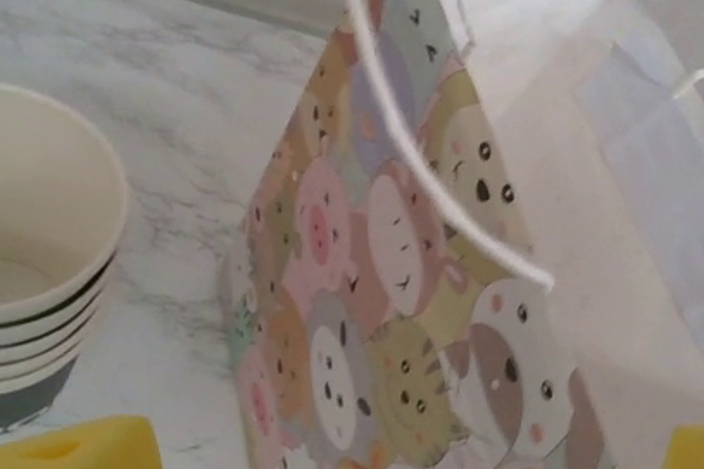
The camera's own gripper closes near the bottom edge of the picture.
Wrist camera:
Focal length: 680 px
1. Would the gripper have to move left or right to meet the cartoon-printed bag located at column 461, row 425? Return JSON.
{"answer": "right"}
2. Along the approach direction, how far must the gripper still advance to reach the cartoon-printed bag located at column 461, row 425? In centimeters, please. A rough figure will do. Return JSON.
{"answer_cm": 8}
